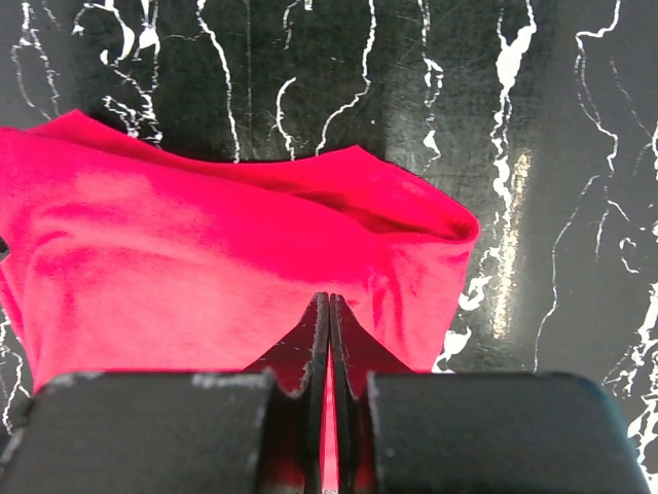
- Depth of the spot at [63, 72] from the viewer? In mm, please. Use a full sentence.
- From the lens, the spot at [63, 72] is about 197 millimeters away.
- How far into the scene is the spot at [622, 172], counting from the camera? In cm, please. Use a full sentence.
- The camera sees the spot at [622, 172] at a depth of 20.6 centimeters.
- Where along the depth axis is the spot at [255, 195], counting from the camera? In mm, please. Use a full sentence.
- The spot at [255, 195] lies at roughly 197 millimeters from the camera.
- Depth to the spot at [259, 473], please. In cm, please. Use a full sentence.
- Measured from the camera, the spot at [259, 473] is 3.3 centimeters away.
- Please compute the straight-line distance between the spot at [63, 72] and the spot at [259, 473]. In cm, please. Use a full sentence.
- The Euclidean distance from the spot at [63, 72] to the spot at [259, 473] measures 23.4 centimeters.
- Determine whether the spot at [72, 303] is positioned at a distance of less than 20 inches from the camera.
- Yes
